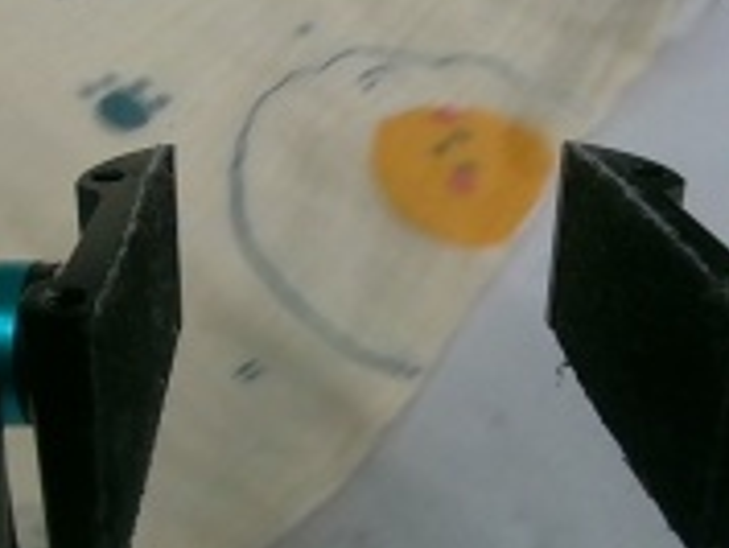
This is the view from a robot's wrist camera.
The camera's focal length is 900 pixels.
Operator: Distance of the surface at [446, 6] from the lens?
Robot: Approx. 0.201 m.
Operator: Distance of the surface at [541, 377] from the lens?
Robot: Approx. 0.160 m.
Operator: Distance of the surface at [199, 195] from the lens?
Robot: Approx. 0.168 m.
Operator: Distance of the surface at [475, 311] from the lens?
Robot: Approx. 0.164 m.
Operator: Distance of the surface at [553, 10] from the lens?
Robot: Approx. 0.205 m.
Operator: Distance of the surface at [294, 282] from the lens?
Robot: Approx. 0.162 m.
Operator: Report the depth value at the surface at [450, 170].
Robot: Approx. 0.178 m.
